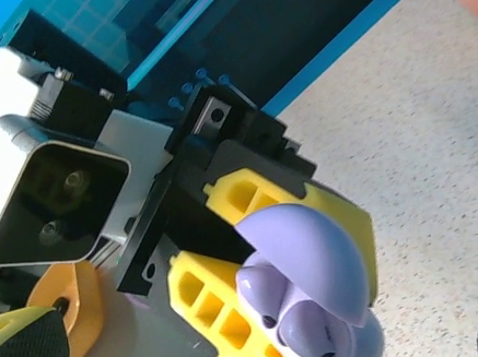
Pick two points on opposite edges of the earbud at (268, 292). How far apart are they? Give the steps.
Real size ≈ 1.5 cm
Edges: (247, 266), (280, 308)
Size in pixels = √((280 - 247)² + (308 - 266)²) = 53 px
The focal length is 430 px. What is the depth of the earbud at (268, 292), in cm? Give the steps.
Distance from the camera = focal length × real size / size in pixels = 430 × 1.5 / 53 = 12.2 cm
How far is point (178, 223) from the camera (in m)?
0.17
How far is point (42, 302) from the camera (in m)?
0.91
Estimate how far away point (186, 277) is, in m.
0.15
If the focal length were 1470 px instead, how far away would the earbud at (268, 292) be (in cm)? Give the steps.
Distance from the camera = focal length × real size / size in pixels = 1470 × 1.5 / 53 = 41.6 cm
